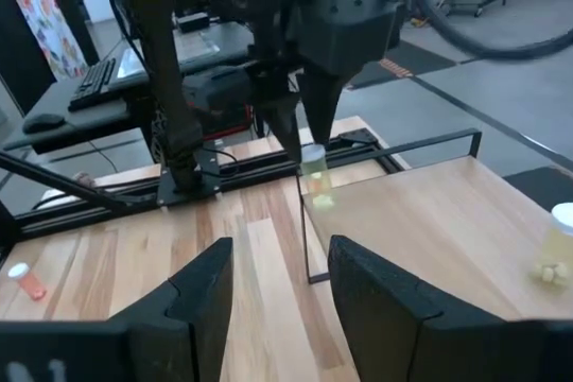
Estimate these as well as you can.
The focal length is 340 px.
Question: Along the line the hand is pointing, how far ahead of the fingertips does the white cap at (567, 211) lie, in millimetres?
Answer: 107

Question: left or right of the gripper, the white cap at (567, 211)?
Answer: right

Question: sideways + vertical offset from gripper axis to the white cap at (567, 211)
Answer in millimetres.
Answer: right by 196, then down by 34

